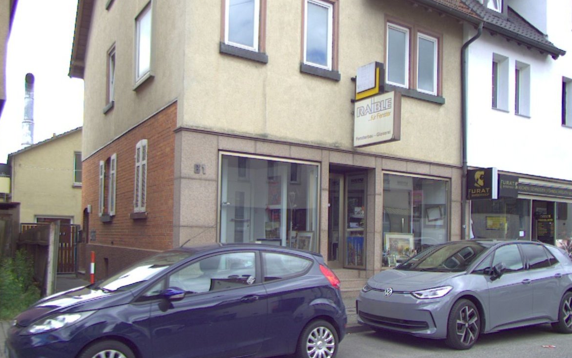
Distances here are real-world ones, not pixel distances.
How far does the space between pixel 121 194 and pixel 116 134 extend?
1.75 meters

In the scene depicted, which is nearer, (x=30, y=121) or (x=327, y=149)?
(x=327, y=149)

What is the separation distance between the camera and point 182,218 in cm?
913

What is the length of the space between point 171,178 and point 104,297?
530cm

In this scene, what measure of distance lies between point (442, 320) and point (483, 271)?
4.01ft

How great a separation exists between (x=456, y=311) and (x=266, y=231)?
5.46 metres

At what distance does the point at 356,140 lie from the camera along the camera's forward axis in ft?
37.3

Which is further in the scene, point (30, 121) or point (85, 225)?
point (30, 121)

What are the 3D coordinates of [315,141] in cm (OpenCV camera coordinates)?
(65, -80, 1107)

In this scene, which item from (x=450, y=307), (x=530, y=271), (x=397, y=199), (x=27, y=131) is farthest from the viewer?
(x=27, y=131)

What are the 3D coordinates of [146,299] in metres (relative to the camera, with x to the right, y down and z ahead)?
(-1.38, 1.14, 4.63)

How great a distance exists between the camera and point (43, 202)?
74.2 feet

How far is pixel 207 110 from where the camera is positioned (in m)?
9.64

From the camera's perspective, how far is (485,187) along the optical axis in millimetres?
13244

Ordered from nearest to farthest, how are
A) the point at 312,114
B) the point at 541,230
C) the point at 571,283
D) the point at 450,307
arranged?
the point at 450,307 < the point at 571,283 < the point at 312,114 < the point at 541,230

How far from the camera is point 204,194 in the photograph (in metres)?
9.41

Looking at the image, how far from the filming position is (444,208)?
13.4 meters

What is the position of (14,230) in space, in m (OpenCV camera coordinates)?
(-9.46, 1.70, 16.19)

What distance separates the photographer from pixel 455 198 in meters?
13.7

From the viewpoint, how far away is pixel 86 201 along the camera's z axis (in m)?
15.8

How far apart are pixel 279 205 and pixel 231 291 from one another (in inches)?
245

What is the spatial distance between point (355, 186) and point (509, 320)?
7062mm

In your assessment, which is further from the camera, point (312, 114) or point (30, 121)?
point (30, 121)
